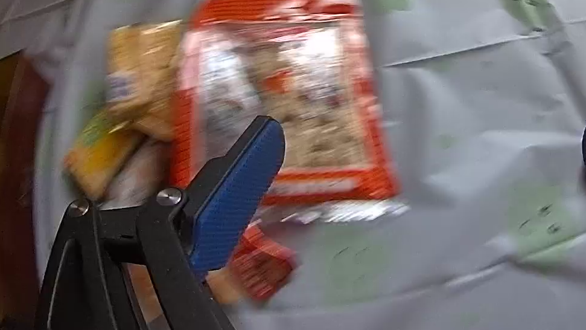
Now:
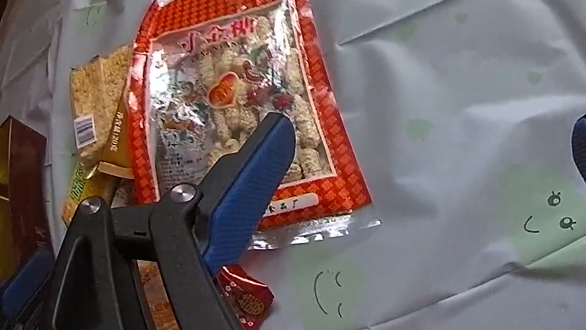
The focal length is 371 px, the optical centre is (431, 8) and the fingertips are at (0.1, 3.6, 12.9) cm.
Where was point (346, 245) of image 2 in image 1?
[374, 225]
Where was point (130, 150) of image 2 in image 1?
[172, 116]
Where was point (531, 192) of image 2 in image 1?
[529, 202]
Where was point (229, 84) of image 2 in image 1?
[283, 78]
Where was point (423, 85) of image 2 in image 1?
[452, 109]
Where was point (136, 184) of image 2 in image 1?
[172, 146]
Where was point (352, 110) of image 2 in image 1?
[391, 119]
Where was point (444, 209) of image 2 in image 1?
[460, 206]
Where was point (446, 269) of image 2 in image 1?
[457, 254]
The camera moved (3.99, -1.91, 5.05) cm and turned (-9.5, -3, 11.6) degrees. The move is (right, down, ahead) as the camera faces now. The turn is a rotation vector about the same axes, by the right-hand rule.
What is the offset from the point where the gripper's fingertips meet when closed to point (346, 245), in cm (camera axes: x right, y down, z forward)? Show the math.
Same point in image 1: (374, 225)
Lens distortion: too large to triangulate
Depth by eye ~ 14.8 cm
Right of the camera ~ -4.1 cm
Down from the camera ~ 11.3 cm
Offset = (right, down, depth) - fingertips = (-4.1, 11.3, 14.8) - (0.1, 3.6, 12.9) = (-4.2, 7.7, 1.9) cm
Would the fingertips close on that exact spot? no
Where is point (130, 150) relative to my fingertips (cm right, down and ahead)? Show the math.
Same point in image 1: (172, 116)
Lens distortion: too large to triangulate
Depth by eye ~ 15.3 cm
Right of the camera ~ -17.8 cm
Down from the camera ~ 8.4 cm
Offset = (right, down, depth) - fingertips = (-17.8, 8.4, 15.3) - (0.1, 3.6, 12.9) = (-17.9, 4.8, 2.4) cm
Would the fingertips close on that exact spot? no
